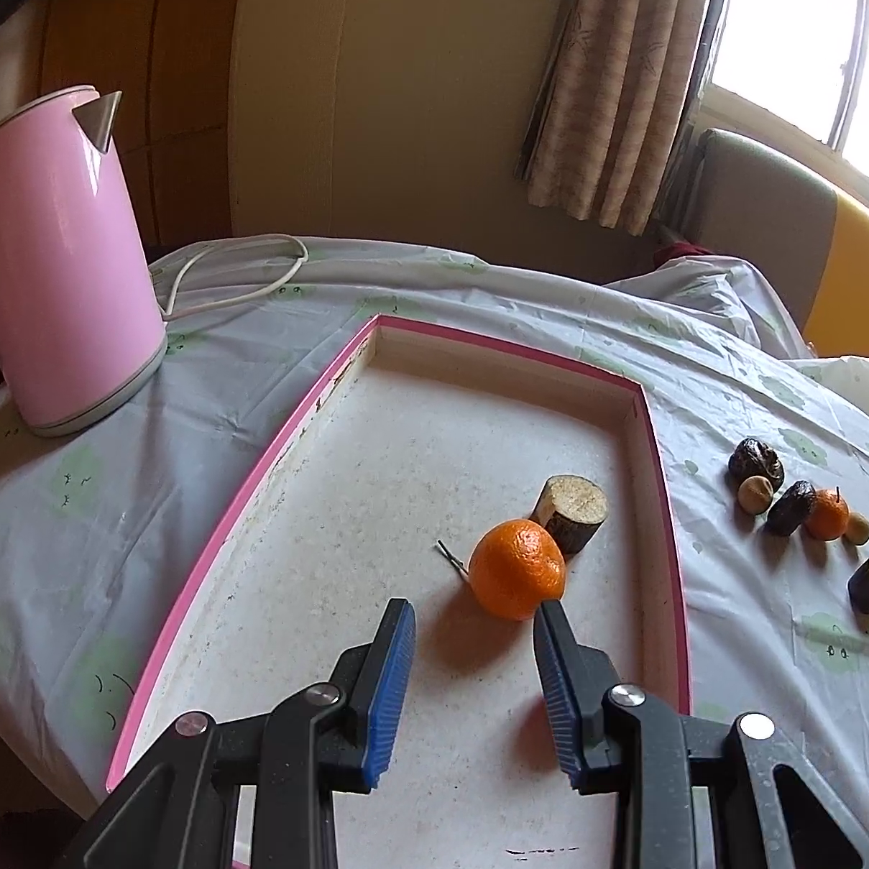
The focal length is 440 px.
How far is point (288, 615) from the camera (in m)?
0.164
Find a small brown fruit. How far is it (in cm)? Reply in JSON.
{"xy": [756, 492], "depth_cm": 25.0}
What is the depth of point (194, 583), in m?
0.137
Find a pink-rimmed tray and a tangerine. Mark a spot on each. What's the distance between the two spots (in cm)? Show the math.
Pink-rimmed tray: pixel (429, 434), depth: about 24.8 cm
Tangerine: pixel (517, 570), depth: about 15.9 cm
Gap across the image: about 7.4 cm
Depth gap = 24.8 - 15.9 = 8.9 cm
Total distance = sqrt(gap across the image^2 + depth gap^2) = sqrt(7.4^2 + 8.9^2) = 11.6 cm
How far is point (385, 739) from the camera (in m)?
0.075
